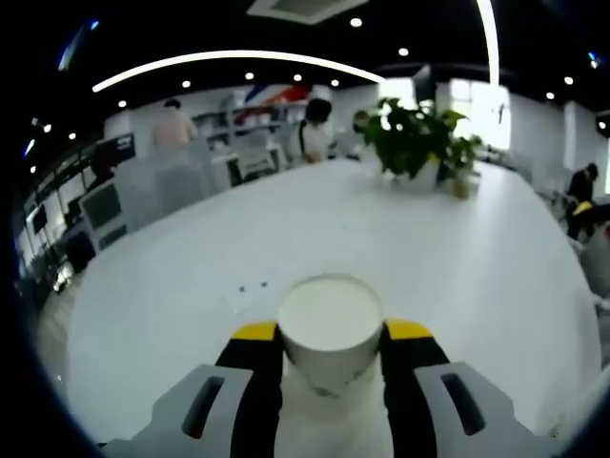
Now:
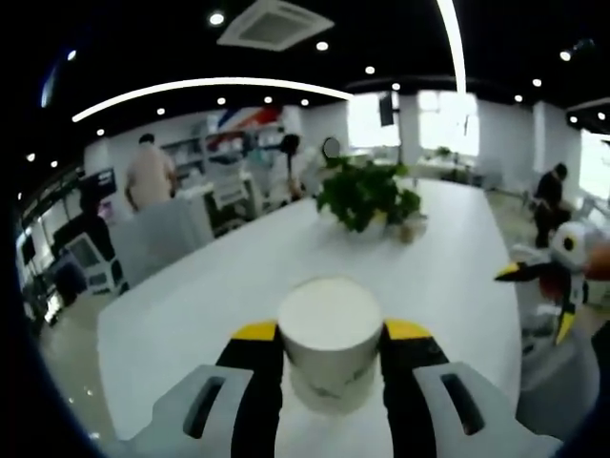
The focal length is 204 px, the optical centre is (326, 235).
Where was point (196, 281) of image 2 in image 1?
[203, 224]
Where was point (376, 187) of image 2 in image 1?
[434, 123]
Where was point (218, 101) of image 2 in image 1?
[246, 76]
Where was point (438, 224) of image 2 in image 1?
[487, 191]
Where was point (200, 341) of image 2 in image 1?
[188, 288]
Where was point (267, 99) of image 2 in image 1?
[296, 77]
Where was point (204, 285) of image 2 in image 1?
[211, 227]
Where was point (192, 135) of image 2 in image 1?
[218, 108]
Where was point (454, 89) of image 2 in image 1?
[487, 79]
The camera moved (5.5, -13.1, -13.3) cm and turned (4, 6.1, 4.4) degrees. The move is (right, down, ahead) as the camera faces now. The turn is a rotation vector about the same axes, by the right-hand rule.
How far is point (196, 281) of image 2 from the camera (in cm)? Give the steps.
Same point in image 1: (203, 224)
Lens distortion: too large to triangulate
Depth ≈ 59.0 cm
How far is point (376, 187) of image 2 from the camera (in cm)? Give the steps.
Same point in image 1: (434, 123)
Lens distortion: too large to triangulate
Depth ≈ 61.4 cm
